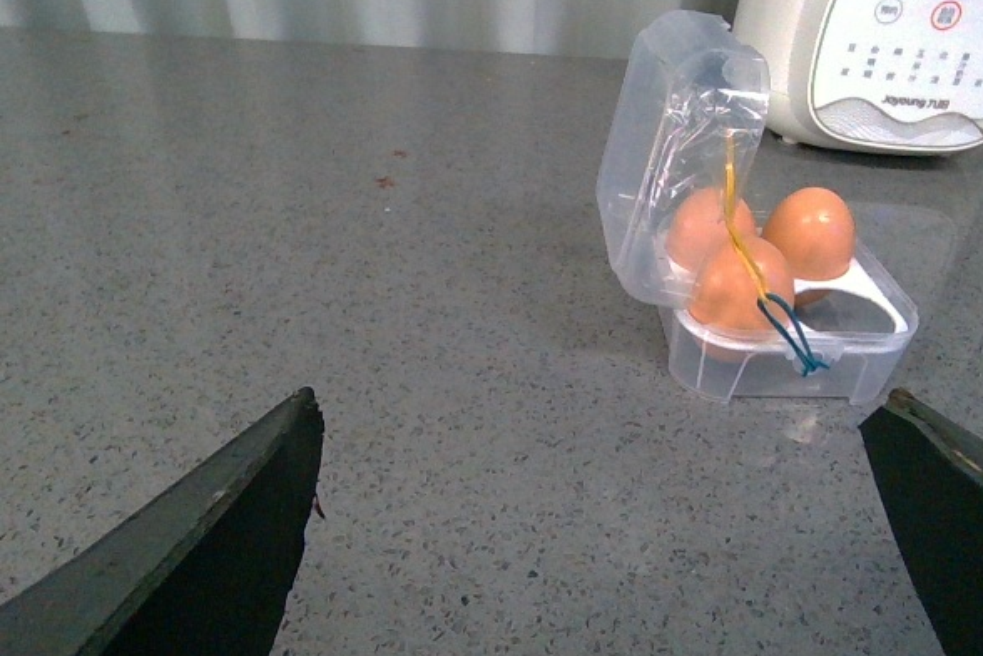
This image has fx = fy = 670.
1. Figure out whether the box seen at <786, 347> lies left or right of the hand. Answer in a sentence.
In this image, the box seen at <786, 347> sits on the gripper's right.
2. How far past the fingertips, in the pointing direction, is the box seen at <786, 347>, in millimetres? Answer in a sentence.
The forward distance from the fingertips along the gripper's axis to the box seen at <786, 347> is 126 millimetres.
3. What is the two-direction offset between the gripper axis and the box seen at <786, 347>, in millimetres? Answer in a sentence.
To line the gripper up with the box seen at <786, 347> in its own frame, it should move 87 millimetres to the right and 81 millimetres down.
